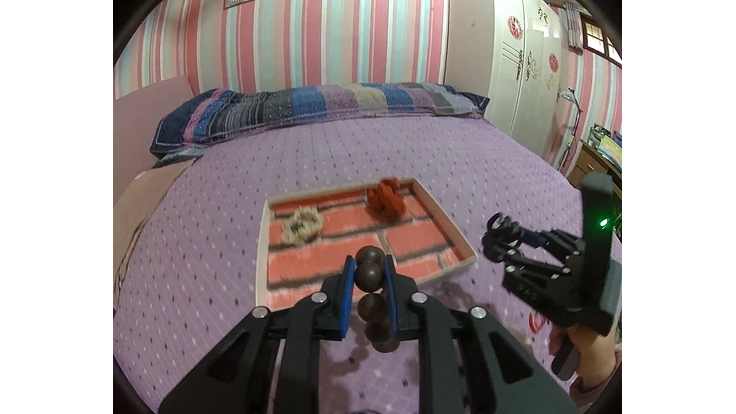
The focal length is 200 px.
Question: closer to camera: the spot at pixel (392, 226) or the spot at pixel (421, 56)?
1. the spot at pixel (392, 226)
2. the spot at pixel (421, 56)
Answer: 1. the spot at pixel (392, 226)

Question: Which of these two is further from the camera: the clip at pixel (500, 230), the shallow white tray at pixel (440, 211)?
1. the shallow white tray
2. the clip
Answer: 1. the shallow white tray

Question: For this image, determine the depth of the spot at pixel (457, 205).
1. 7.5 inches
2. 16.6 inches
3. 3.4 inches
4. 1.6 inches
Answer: 2. 16.6 inches

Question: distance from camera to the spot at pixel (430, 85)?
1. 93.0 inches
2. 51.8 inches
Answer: 2. 51.8 inches

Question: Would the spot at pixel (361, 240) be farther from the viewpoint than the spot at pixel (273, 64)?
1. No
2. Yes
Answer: 1. No

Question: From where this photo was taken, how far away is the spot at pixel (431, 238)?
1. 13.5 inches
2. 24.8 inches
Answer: 1. 13.5 inches

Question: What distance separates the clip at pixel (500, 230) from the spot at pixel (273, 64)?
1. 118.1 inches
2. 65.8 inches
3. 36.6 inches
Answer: 2. 65.8 inches

